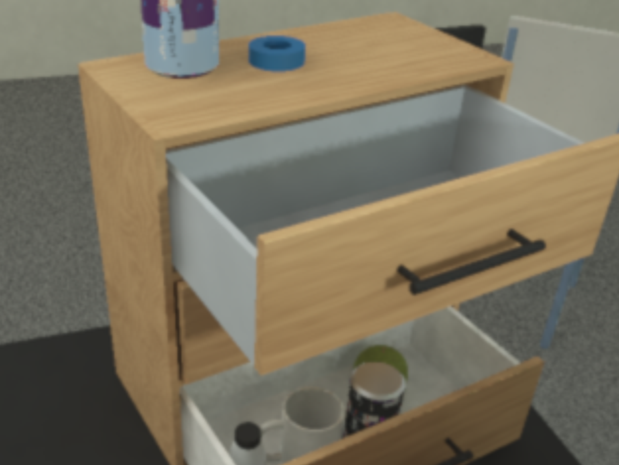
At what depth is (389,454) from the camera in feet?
2.769

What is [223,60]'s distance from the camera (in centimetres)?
85.7

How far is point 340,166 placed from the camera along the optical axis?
0.875 metres

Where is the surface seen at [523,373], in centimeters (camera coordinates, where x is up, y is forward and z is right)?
(-17.0, 91.6, 25.6)

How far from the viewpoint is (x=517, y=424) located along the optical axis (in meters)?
0.978

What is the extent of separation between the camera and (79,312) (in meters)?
2.384

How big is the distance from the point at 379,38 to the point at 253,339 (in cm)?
46.6

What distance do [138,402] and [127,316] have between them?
144 millimetres

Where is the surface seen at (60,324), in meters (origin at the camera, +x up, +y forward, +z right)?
(-0.291, 2.327, -0.796)

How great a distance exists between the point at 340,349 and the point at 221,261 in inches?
17.74

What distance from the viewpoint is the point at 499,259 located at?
682 millimetres

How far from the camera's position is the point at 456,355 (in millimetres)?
1058

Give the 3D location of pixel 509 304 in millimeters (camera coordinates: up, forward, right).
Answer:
(-244, 2564, 667)

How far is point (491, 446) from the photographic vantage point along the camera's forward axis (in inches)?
38.22

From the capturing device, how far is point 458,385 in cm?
107.0
